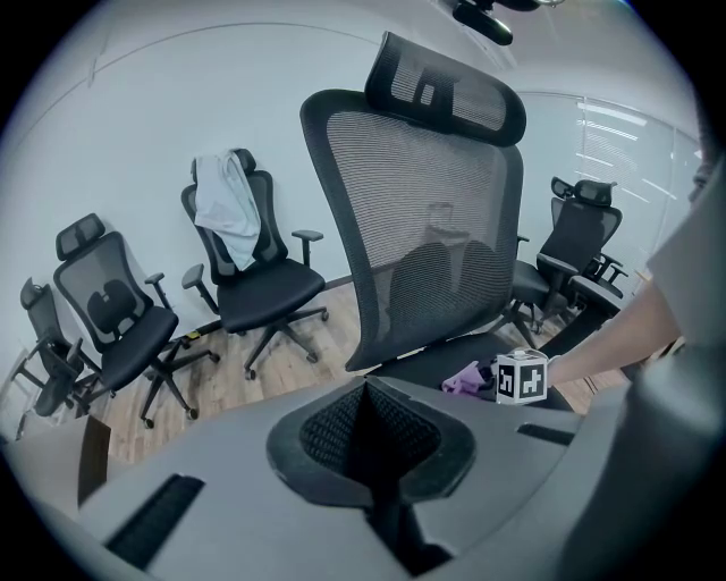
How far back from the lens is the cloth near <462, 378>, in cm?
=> 34.0 centimetres
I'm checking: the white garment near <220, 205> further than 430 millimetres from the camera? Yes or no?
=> yes
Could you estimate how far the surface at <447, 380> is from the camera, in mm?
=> 368 millimetres
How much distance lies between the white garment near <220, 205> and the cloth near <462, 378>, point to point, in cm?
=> 118.1 centimetres
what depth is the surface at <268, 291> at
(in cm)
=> 76.3 centimetres
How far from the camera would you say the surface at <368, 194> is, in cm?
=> 23.4 centimetres
